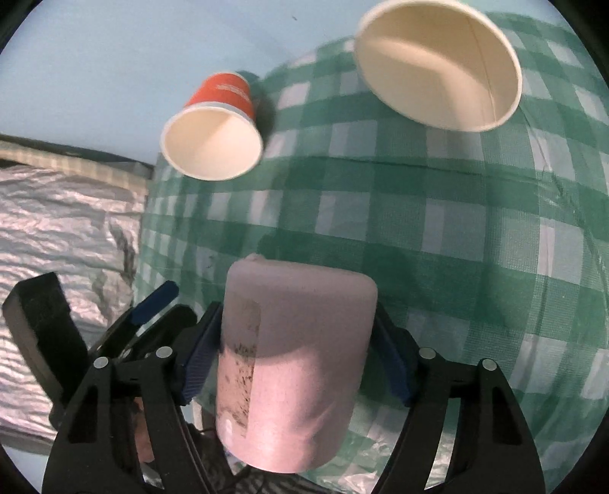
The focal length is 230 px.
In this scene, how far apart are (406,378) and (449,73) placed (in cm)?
17.9

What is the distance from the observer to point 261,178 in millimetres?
202

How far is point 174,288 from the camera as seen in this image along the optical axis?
0.21 metres

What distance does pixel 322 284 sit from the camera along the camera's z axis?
3.22 inches

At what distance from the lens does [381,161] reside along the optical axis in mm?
137

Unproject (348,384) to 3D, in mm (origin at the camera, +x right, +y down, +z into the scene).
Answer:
(22, 57, 84)

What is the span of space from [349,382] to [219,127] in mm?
232

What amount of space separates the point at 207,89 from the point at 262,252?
16.7 centimetres

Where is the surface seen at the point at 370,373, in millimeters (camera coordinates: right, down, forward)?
(45, 77, 124)

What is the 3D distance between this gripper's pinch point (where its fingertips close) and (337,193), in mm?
82

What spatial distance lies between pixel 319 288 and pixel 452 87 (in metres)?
0.15

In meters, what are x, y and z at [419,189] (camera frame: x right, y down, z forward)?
(0.072, -0.034, 0.121)

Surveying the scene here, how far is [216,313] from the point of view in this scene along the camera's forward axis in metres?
0.10

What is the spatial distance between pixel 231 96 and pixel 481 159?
20.2 cm

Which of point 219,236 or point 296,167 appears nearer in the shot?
point 296,167

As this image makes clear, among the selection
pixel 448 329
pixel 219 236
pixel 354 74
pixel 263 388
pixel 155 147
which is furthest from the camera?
pixel 155 147

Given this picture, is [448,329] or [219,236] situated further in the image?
[219,236]

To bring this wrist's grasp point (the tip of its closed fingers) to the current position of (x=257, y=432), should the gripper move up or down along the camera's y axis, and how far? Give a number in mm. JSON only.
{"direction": "down", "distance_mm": 41}

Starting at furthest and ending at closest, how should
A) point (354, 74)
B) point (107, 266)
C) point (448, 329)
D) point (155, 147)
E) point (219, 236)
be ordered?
point (107, 266) → point (155, 147) → point (219, 236) → point (354, 74) → point (448, 329)

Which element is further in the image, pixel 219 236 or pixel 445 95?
pixel 219 236

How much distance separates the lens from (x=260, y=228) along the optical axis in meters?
0.19

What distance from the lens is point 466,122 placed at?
0.10 metres

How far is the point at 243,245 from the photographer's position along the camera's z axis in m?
0.20

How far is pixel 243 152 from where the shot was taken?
207mm

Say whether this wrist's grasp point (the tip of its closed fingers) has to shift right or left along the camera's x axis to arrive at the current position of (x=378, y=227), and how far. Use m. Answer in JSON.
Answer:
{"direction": "right", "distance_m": 0.048}

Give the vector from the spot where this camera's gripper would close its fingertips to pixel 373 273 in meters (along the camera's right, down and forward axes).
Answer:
(0.045, -0.021, 0.004)
